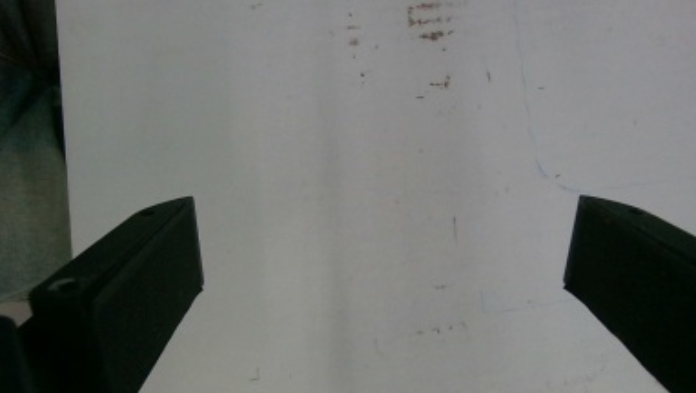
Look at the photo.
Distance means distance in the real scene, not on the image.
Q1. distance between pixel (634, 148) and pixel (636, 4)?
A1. about 107 millimeters

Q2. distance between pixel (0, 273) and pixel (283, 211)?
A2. about 260 millimeters

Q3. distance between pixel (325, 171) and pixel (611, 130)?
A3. about 206 millimeters

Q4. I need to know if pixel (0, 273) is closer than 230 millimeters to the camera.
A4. no

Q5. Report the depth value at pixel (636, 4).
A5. about 287 millimeters

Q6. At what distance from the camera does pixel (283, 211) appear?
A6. about 252 millimeters

